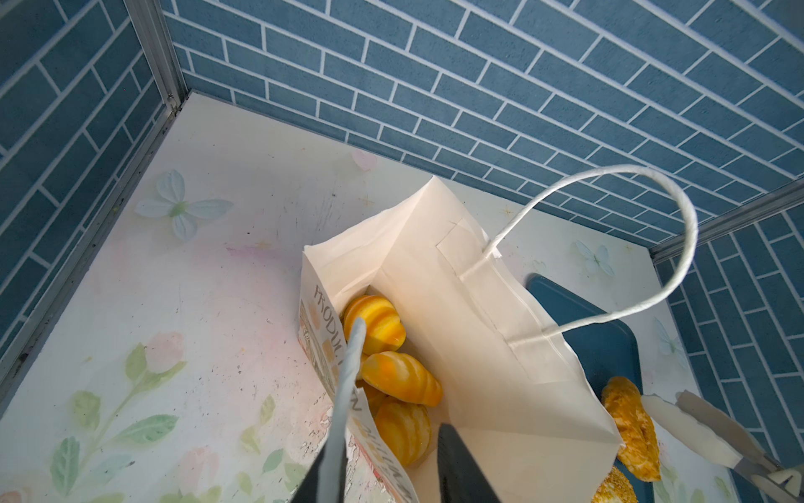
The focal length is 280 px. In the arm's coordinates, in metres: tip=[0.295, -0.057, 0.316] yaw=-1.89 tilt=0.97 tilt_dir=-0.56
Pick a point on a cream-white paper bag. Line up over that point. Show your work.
Cream-white paper bag: pixel (457, 305)
Spot straight below the gripper: (307, 429)
Gap right in the picture: about 0.102 m
Gap up in the picture: about 0.093 m
Picture right, in the arm's axes = (cos(yaw), sin(yaw)) = (cos(-1.89), sin(-1.89)) = (-0.314, -0.949)
Picture up, in the arm's axes = (-sin(yaw), cos(yaw)) = (0.949, -0.314)
Move = gap right * picture right + gap up * picture up = 0.102 * (-0.314, -0.949) + 0.093 * (0.949, -0.314) = (0.056, -0.126) m
Goal = tip + move = (0.295, -0.057) + (0.056, -0.126) = (0.351, -0.183) m
Length of the move = sqrt(0.056^2 + (-0.126)^2) = 0.138 m
Lined up to begin with (within 0.02 m)? 0.138 >= 0.02, so no
